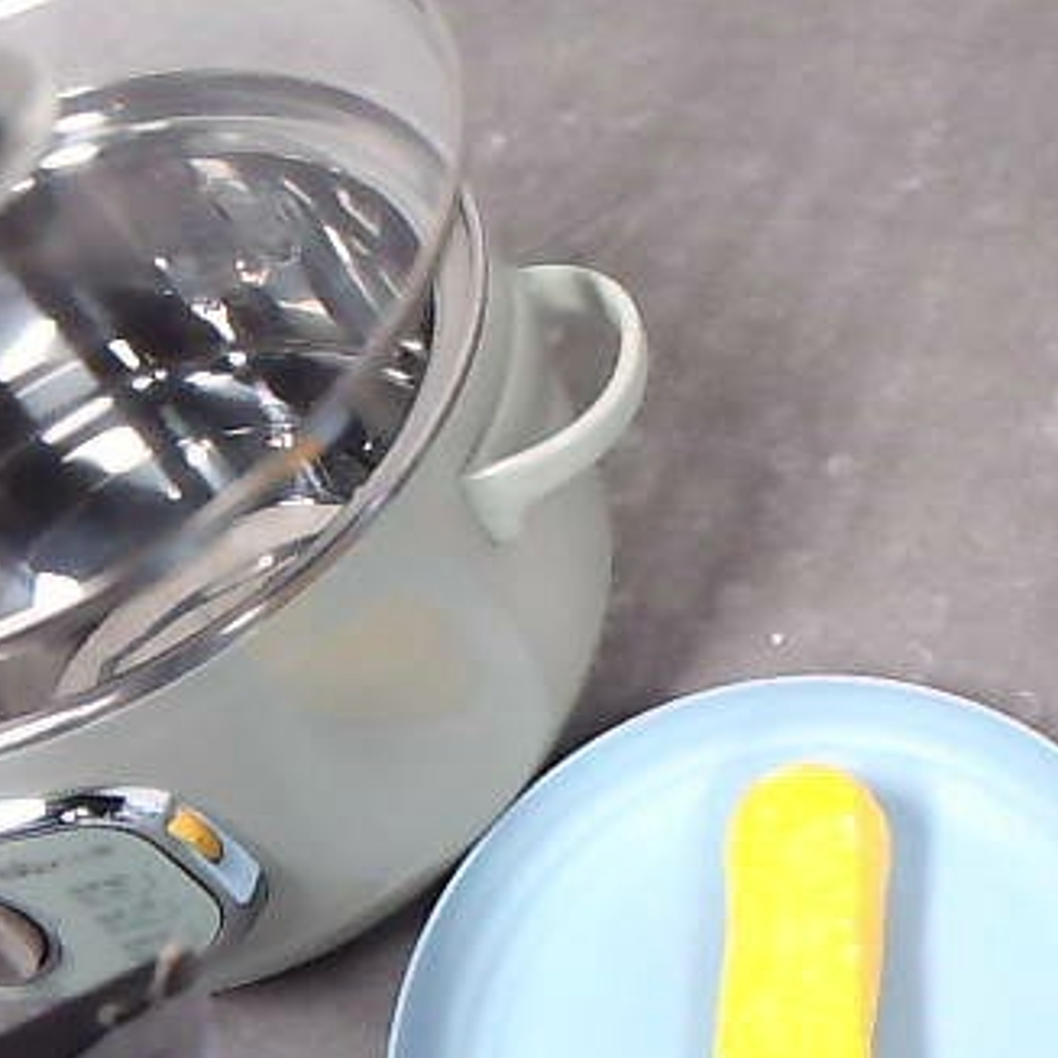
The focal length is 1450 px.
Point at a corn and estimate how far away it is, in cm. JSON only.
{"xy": [804, 1040], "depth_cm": 33.2}
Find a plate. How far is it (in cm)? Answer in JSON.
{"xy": [1056, 910], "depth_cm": 37.2}
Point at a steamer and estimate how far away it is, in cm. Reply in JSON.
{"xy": [444, 681], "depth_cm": 35.3}
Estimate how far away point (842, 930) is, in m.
0.344
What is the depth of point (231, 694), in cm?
31.0
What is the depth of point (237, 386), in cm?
45.1
